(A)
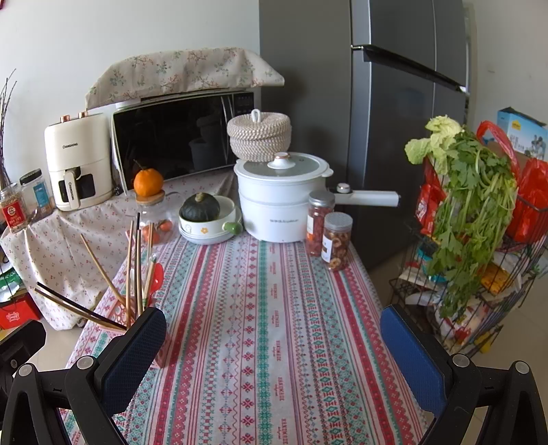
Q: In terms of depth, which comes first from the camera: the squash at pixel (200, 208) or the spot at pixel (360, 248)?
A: The squash at pixel (200, 208)
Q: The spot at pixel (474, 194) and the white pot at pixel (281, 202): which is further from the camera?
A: The white pot at pixel (281, 202)
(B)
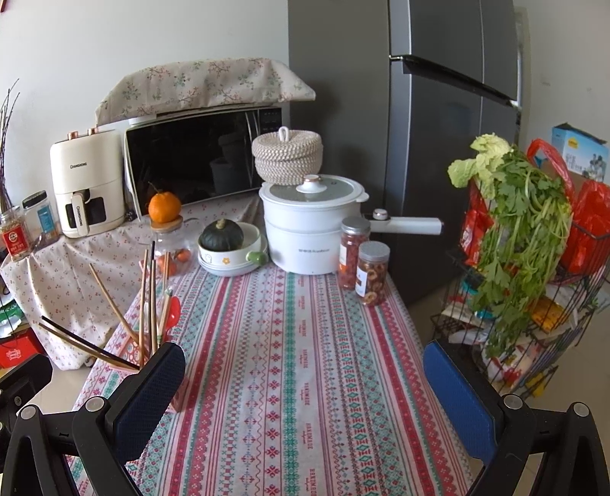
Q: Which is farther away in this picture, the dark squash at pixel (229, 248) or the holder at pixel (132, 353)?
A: The dark squash
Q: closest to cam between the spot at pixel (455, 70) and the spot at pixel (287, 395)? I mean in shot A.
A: The spot at pixel (287, 395)
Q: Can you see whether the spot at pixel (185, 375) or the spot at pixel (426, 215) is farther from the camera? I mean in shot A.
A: The spot at pixel (426, 215)
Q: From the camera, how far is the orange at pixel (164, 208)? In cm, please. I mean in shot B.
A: Approx. 59.4 centimeters
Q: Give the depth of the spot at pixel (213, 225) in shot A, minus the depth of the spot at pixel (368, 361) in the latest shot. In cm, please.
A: 17.3 centimeters
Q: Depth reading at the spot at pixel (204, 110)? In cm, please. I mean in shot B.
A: Approx. 64.8 centimeters
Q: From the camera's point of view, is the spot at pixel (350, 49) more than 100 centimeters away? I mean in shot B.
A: No
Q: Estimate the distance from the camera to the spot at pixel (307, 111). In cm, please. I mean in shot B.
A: Approx. 95.1 centimeters
